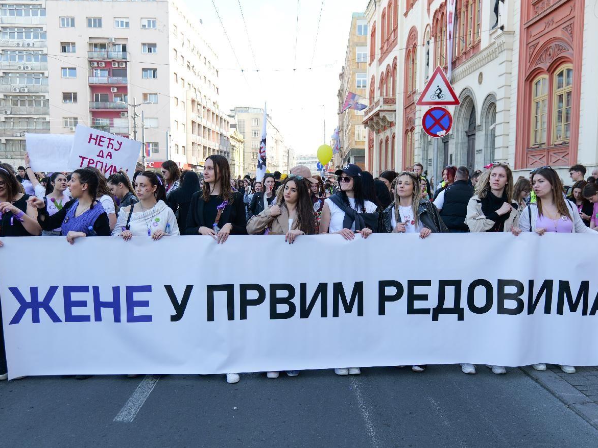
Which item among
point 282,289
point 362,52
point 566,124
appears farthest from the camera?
point 362,52

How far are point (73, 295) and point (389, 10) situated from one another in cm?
3486

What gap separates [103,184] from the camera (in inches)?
230

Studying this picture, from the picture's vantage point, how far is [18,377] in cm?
482

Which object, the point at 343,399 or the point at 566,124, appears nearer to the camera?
the point at 343,399

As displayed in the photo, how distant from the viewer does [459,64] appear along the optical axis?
69.9ft

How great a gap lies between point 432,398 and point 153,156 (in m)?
66.7

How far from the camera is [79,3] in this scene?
68.2 m

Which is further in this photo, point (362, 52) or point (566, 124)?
point (362, 52)

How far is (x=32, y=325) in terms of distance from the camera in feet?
15.5

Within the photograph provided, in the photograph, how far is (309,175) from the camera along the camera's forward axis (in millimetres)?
8373

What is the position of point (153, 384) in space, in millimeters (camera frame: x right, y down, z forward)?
(-1257, 1388, 4731)

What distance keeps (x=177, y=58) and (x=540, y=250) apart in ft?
242

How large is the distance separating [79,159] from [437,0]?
1966 cm

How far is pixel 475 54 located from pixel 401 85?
1195 cm

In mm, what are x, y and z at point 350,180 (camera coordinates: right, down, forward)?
(502, -424, 5309)

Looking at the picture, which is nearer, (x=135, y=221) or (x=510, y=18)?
(x=135, y=221)

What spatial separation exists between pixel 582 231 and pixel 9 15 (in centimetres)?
8243

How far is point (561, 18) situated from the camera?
14.1 meters

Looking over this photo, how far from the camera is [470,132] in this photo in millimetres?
20897

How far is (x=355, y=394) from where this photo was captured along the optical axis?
4.46 meters

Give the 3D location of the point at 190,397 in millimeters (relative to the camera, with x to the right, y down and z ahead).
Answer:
(-871, 1400, 4404)

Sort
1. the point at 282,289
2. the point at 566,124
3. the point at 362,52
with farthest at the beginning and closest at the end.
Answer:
1. the point at 362,52
2. the point at 566,124
3. the point at 282,289
